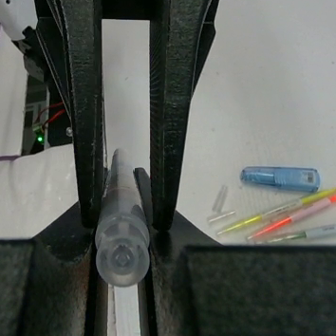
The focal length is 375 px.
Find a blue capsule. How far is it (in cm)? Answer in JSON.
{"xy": [281, 176], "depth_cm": 42.9}
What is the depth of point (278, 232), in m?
0.409
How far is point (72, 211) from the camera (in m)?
0.099
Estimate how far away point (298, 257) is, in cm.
3.3
